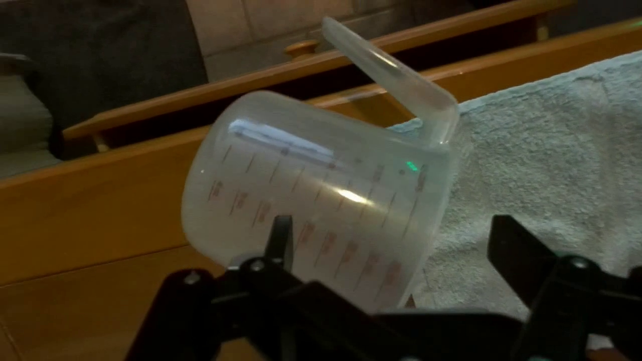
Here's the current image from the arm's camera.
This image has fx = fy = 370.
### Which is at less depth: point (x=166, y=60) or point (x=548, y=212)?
point (x=548, y=212)

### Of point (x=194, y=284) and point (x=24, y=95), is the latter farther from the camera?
yes

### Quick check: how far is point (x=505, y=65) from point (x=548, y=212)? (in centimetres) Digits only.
11.6

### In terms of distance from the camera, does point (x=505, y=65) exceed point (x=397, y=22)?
no

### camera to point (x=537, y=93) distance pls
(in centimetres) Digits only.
26.0

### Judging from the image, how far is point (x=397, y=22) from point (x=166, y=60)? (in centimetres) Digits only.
70.7

